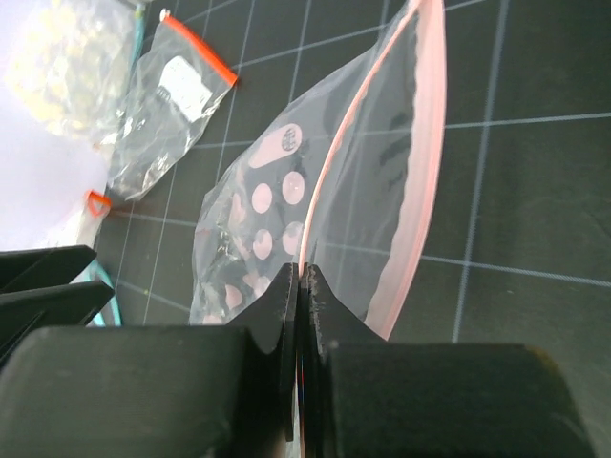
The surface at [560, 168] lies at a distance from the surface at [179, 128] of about 18.2 in.
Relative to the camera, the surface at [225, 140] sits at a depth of 18.9 in.
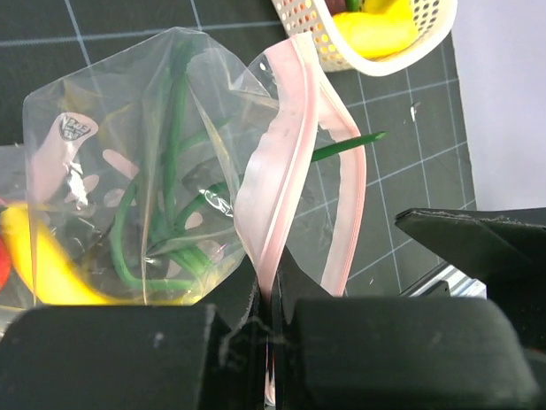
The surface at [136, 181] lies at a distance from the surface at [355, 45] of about 10.0 in.
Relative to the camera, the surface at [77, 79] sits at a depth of 11.2 in.
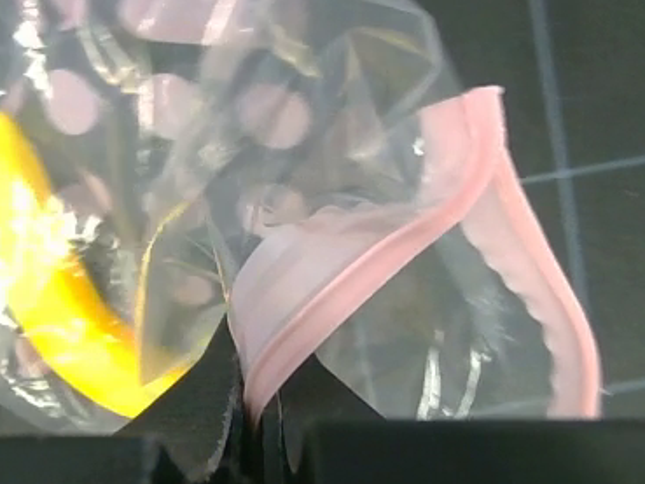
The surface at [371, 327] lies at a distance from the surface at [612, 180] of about 5.3 in.
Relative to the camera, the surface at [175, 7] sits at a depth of 12.0 in.
